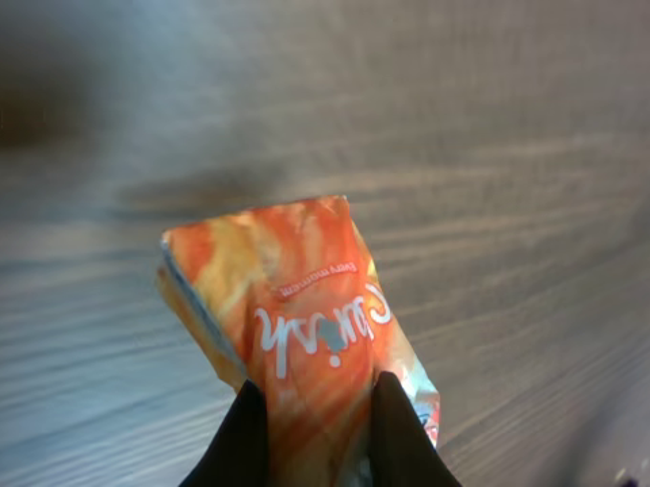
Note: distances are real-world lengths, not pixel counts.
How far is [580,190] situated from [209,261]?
233 millimetres

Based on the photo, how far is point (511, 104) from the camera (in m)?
0.200

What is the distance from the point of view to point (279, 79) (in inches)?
5.59

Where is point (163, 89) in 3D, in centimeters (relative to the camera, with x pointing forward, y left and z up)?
(12.5, 4.7, 4.5)

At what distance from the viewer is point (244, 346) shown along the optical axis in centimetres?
8.4

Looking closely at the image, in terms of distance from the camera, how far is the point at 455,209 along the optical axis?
20.3 centimetres

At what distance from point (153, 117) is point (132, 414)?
103 mm

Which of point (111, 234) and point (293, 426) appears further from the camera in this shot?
point (111, 234)

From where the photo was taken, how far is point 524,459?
323 millimetres

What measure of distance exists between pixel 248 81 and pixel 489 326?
186mm

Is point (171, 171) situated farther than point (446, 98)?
No

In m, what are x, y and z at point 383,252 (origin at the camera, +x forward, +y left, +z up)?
(0.189, -0.025, -0.004)

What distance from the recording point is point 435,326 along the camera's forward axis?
22.2 cm

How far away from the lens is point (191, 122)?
5.20 inches

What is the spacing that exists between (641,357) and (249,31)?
16.00 inches

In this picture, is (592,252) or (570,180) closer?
(570,180)

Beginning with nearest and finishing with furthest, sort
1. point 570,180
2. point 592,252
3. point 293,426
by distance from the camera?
point 293,426
point 570,180
point 592,252

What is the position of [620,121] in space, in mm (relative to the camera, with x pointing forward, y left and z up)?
(248, -164, 68)

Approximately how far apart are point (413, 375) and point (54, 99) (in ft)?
0.374

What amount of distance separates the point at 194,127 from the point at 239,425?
0.095 m

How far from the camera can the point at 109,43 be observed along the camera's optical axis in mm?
115

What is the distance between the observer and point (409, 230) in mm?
192

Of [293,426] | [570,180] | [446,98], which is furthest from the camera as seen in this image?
[570,180]
